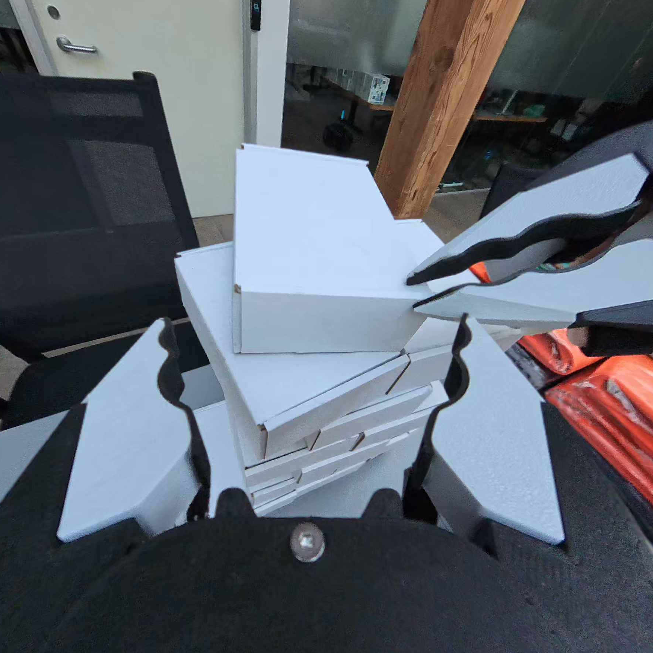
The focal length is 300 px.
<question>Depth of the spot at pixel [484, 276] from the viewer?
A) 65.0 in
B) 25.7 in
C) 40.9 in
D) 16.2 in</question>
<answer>B</answer>
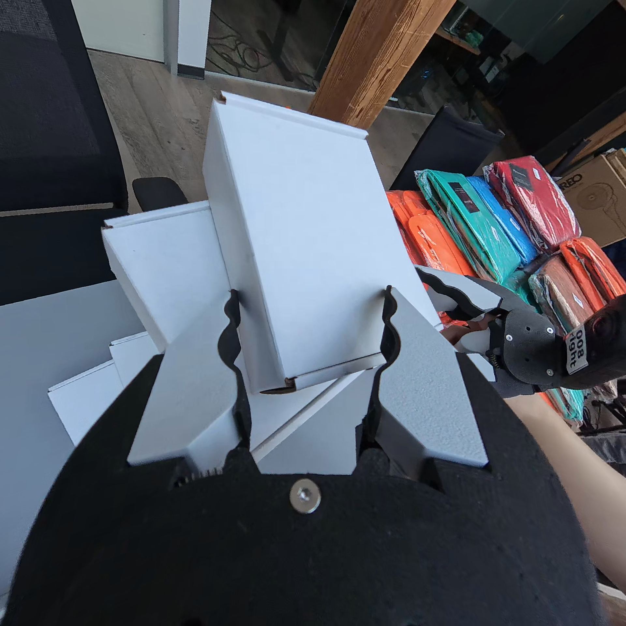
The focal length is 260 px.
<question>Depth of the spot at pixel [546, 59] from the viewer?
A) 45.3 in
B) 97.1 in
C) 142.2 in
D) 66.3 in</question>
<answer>C</answer>
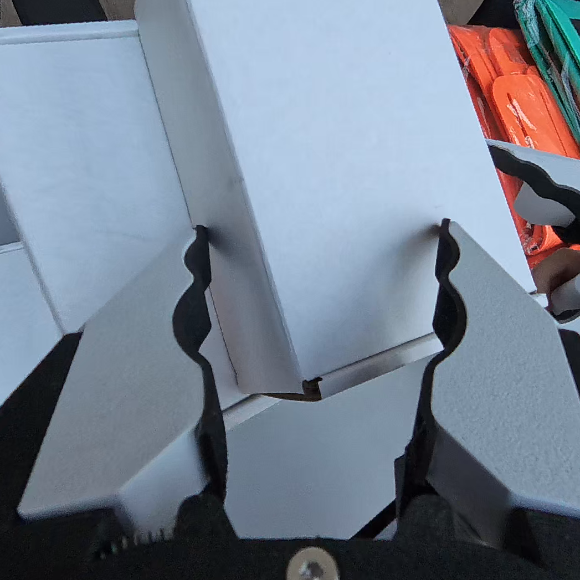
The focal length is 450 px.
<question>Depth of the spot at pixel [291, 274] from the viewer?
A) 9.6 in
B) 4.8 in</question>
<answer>B</answer>
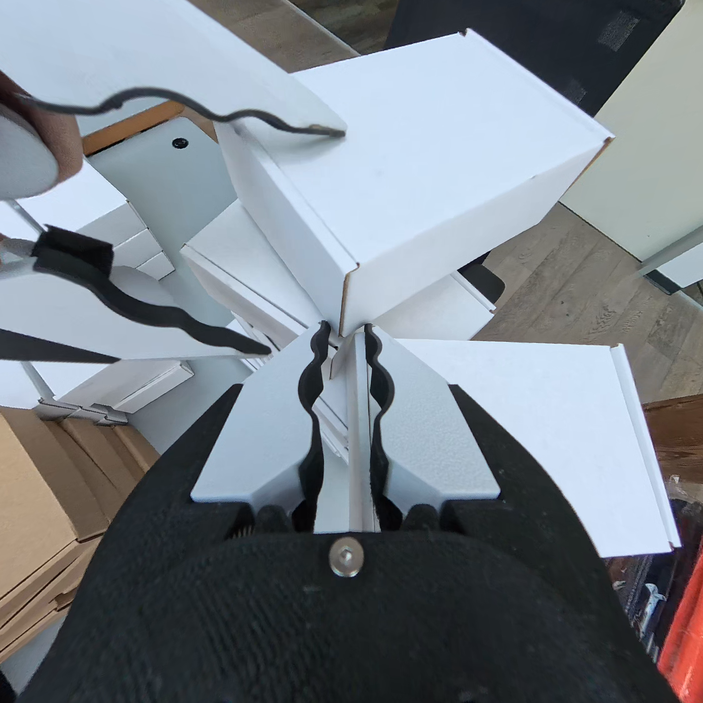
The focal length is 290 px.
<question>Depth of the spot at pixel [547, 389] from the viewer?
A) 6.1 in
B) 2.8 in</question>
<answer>A</answer>
